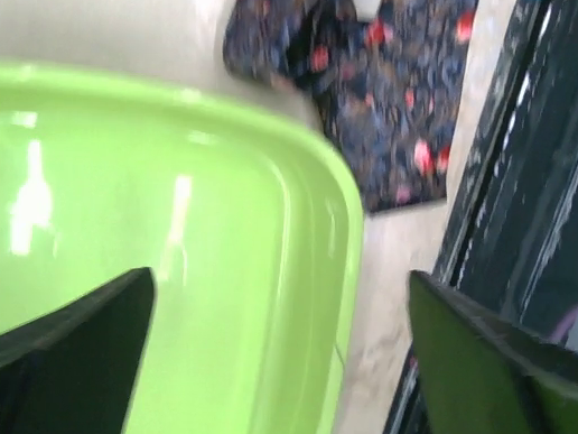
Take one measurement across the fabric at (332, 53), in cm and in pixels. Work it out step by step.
Physical size ≈ 15.7 cm
Edge pixels: (225, 35), (462, 75)
Apparent size = √((462 − 225)² + (75 − 35)²) = 240 px
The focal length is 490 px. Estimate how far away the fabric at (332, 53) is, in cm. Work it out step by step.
Distance = focal length × physical size / apparent size = 490 × 15.7 / 240 = 32.1 cm
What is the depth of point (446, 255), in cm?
36.1
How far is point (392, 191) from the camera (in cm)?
30.8
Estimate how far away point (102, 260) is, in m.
0.32
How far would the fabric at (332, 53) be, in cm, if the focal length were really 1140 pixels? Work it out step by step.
Distance = focal length × physical size / apparent size = 1140 × 15.7 / 240 = 74.6 cm
